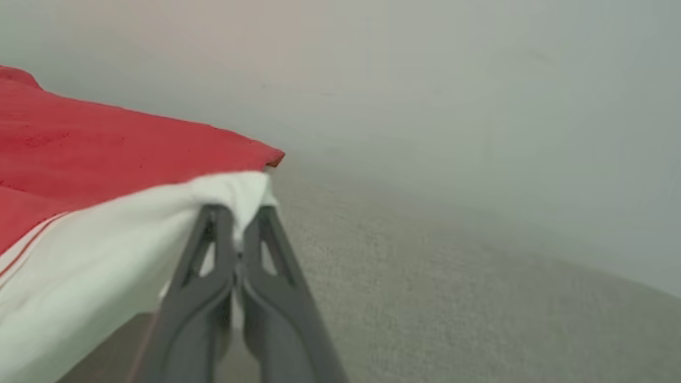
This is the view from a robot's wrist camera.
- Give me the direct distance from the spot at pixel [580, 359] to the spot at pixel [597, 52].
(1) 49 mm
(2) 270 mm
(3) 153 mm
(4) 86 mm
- (2) 270 mm
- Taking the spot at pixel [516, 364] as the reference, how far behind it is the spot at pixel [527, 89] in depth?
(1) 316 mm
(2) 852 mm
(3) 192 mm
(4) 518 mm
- (3) 192 mm
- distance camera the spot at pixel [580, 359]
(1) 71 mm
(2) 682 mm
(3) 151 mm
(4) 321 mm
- (4) 321 mm
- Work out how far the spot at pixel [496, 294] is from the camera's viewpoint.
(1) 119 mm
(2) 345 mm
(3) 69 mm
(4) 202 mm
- (2) 345 mm
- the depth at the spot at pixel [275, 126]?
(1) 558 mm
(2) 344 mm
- (1) 558 mm
